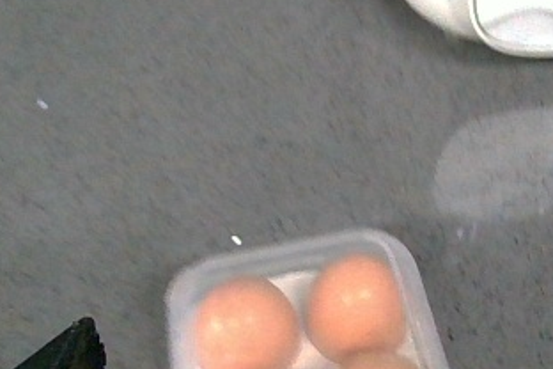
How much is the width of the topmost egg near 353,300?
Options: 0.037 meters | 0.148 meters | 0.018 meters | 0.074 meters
0.037 meters
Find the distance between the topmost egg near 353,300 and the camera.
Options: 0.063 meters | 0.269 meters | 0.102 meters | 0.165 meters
0.269 meters
